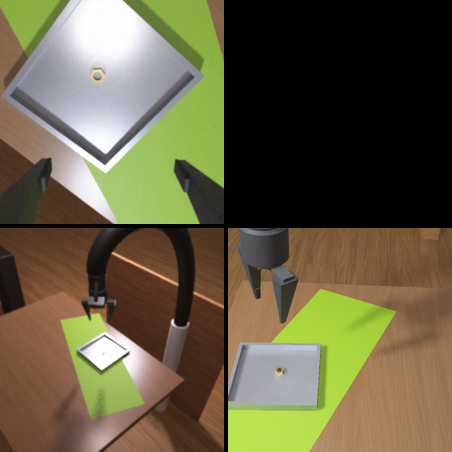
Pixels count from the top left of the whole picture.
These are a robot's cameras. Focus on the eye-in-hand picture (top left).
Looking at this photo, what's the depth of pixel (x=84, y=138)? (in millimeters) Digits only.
353
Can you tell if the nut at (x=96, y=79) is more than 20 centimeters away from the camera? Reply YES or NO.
YES.
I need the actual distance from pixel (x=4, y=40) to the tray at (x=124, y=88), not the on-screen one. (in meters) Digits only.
0.154
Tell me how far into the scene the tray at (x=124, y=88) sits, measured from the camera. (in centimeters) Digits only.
32.7
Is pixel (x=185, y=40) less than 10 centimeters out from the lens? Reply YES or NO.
NO.
